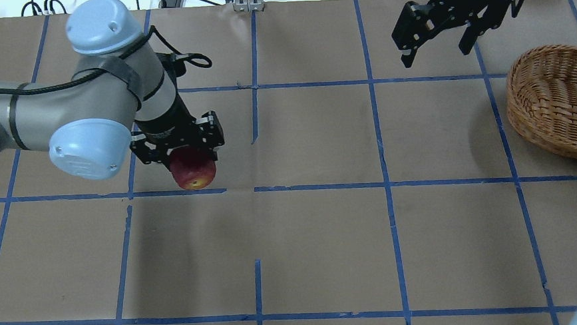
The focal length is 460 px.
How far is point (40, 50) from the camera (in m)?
1.055
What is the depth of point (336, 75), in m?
0.984
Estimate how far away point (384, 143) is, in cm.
90.8
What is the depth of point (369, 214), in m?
0.851
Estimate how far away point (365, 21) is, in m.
1.039
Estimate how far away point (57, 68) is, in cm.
103.5
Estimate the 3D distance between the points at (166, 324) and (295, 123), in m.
0.462
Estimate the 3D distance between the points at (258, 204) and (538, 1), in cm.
79.6
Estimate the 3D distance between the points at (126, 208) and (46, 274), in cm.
18.4
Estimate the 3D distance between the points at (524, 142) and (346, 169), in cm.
34.8
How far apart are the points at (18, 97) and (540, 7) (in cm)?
109.8
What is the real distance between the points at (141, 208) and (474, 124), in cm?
67.3
